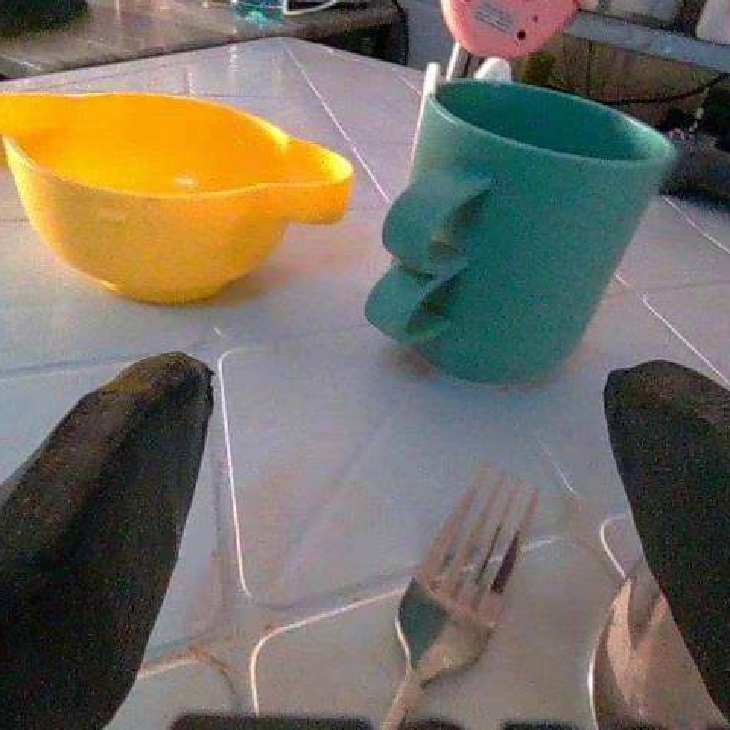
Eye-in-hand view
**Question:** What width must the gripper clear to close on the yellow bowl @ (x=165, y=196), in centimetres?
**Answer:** ~11.1 centimetres

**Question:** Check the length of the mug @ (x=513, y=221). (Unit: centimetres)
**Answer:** ~11.0 centimetres

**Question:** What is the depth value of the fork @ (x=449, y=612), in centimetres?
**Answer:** ~15.1 centimetres

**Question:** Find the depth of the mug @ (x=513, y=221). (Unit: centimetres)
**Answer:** ~17.5 centimetres

